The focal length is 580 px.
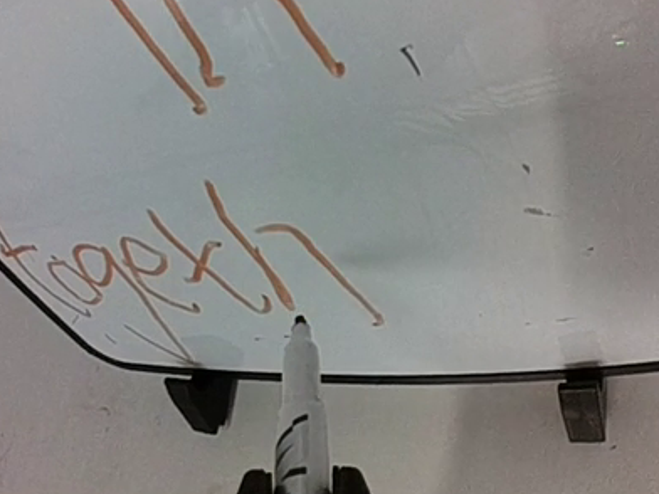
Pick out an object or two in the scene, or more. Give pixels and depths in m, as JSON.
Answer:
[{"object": "marker", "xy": [300, 414], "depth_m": 0.110}]

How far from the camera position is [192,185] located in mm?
142

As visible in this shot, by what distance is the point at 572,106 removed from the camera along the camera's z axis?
0.323ft

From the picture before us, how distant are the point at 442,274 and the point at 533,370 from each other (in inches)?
2.25

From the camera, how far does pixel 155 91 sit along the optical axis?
0.119 m

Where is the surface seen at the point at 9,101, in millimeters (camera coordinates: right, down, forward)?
(-85, -37, 134)

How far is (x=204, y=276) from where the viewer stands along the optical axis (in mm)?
175

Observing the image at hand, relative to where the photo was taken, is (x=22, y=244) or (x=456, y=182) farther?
(x=22, y=244)

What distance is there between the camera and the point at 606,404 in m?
0.181

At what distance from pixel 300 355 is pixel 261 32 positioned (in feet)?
0.228

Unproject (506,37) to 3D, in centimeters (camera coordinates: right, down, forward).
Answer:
(3.0, -3.5, 9.1)

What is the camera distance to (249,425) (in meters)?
0.245

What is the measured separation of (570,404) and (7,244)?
0.206m

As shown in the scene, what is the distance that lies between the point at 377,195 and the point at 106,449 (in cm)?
22.3

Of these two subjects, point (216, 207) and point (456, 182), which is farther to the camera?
point (216, 207)

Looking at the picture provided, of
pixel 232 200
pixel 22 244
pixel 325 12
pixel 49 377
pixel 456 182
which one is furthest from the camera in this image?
pixel 49 377

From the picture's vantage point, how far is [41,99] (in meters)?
0.131

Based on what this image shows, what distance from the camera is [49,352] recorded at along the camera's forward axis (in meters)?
0.317
